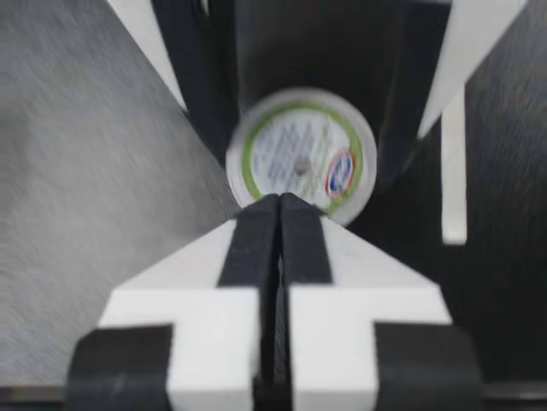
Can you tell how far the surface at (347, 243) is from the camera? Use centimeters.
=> 8.8
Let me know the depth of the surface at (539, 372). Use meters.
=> 0.186
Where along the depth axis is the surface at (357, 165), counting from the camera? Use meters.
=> 0.149
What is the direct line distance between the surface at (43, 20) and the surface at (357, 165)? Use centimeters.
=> 16.7
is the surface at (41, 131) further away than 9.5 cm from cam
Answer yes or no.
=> yes
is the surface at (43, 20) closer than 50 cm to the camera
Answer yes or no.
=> yes
